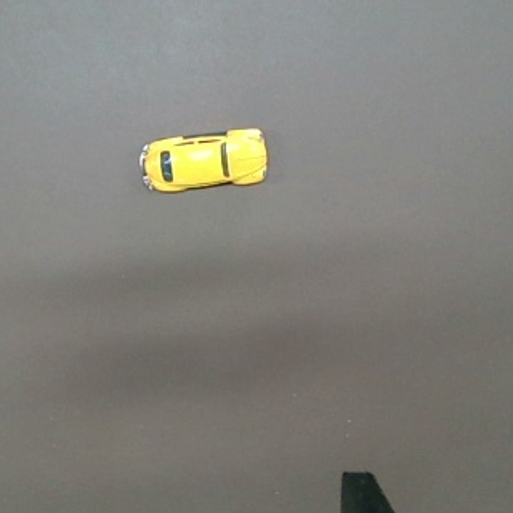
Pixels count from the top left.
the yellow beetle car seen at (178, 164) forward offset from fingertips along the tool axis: 36.8 cm
